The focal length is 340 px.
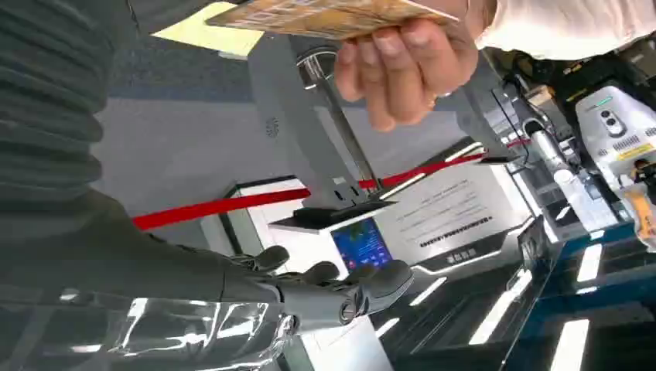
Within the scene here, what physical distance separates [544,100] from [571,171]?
39.6 centimetres

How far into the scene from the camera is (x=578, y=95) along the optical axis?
1440mm

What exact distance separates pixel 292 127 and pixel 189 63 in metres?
0.697

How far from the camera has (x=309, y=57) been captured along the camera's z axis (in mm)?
1940

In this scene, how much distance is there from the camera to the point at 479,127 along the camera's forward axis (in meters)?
2.896

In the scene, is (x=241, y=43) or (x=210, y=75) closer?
(x=241, y=43)

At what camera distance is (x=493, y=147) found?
9.364 ft

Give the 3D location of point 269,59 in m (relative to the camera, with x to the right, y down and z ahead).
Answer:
(-0.257, -0.564, 1.460)

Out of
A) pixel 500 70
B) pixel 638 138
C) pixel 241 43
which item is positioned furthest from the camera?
pixel 500 70

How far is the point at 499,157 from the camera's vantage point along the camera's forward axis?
284.6 cm

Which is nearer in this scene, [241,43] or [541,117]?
[241,43]

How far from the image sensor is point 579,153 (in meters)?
1.497

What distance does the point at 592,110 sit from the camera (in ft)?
4.432

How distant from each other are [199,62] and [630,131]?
1.873 m

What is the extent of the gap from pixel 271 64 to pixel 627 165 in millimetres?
1518

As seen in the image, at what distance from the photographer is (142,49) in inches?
56.31

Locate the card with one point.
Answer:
(333, 15)

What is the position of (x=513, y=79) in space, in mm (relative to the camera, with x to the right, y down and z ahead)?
(946, -557, 1699)
